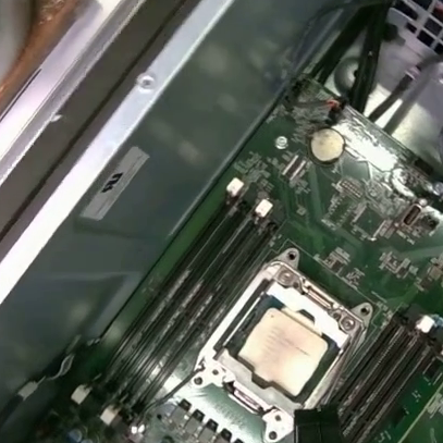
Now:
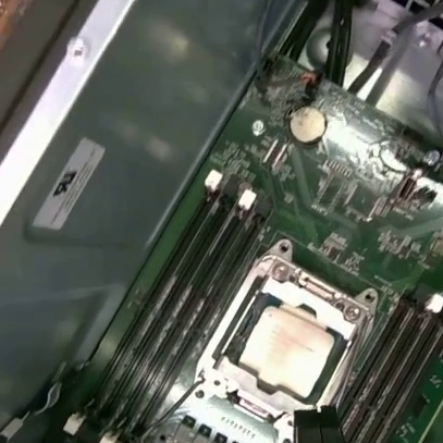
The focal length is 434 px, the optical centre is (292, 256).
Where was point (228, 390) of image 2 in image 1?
[224, 380]
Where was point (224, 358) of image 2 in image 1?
[225, 351]
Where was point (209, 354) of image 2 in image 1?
[211, 345]
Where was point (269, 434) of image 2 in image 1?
[257, 426]
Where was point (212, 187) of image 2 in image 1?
[233, 193]
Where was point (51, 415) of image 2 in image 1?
[61, 383]
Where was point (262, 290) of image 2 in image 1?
[267, 292]
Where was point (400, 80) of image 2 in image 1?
[417, 112]
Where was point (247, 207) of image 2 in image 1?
[263, 214]
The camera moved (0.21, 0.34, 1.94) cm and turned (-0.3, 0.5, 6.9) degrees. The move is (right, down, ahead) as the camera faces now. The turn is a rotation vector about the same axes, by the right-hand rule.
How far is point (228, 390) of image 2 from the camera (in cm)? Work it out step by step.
In image 1: (224, 380)
Lens distortion: small
With the camera's turn undone = (224, 380) rotated by (0.3, -0.5, -6.9) degrees = (235, 385)
Parallax in x = 235 - 228 = 7 px, too small to triangulate
Depth ≈ 23.9 cm
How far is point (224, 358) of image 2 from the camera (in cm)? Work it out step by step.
In image 1: (225, 351)
Lens distortion: small
With the camera's turn undone = (225, 351) rotated by (0.3, -0.5, -6.9) degrees = (233, 356)
Parallax in x = 233 - 224 = 9 px, too small to triangulate
Depth ≈ 23.3 cm
